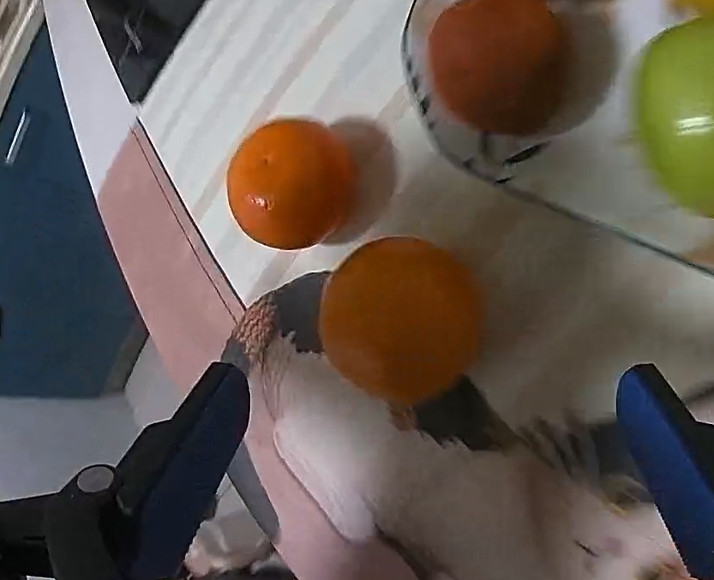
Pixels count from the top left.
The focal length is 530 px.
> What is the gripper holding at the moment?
Nothing; its jaws are open.
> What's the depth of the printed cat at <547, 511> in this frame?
From the viewpoint of this photo, the printed cat at <547, 511> is 0.194m away.
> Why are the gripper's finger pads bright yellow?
The gripper's finger pads are dark blue, not yellow.
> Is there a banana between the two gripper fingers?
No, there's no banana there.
